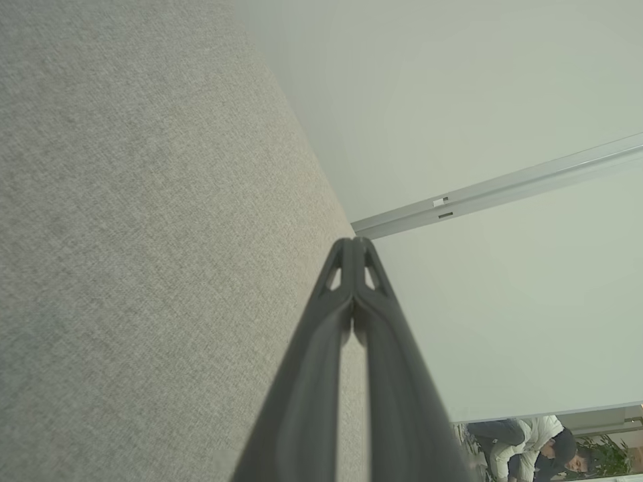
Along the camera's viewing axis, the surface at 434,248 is 82.3 centimetres out.
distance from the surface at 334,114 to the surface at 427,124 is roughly 19.5 centimetres
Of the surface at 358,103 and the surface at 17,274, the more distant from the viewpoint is the surface at 358,103.
